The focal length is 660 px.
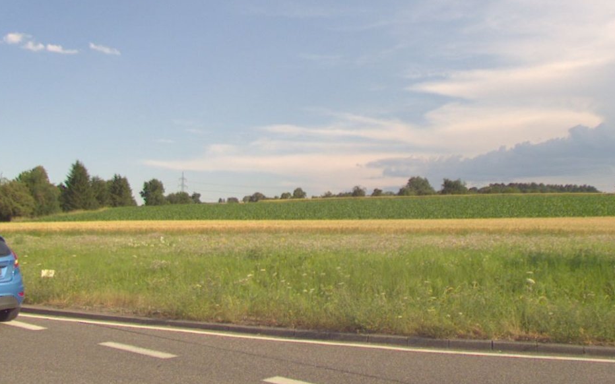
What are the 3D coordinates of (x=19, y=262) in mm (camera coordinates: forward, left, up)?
(8628, 3837, -907)

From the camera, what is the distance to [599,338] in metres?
7.85

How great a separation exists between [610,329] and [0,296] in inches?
306

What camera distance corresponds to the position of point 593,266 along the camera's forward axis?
12150 millimetres

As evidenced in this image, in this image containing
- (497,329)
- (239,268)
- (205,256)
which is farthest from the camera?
(205,256)

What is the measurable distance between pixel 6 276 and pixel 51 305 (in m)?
0.76

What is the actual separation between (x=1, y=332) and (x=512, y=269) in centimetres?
891

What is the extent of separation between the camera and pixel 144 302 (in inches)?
461

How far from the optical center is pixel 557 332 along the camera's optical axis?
815 centimetres

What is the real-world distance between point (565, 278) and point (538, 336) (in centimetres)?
378

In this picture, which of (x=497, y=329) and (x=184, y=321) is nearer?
(x=497, y=329)

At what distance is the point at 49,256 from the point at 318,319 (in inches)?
155

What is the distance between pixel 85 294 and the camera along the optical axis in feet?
38.9

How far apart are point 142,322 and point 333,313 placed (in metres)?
2.93

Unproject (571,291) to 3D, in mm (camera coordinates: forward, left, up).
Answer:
(11027, -4392, -1612)

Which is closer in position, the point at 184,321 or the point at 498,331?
the point at 498,331

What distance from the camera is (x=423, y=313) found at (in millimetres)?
8828

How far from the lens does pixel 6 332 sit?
9085 millimetres

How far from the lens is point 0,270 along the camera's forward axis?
837cm

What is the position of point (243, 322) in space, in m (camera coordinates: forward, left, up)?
(9.26, 0.90, -1.80)

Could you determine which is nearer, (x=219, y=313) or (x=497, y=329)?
(x=497, y=329)

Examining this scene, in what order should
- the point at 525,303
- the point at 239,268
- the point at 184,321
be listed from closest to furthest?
the point at 184,321, the point at 525,303, the point at 239,268

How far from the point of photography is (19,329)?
9171 millimetres
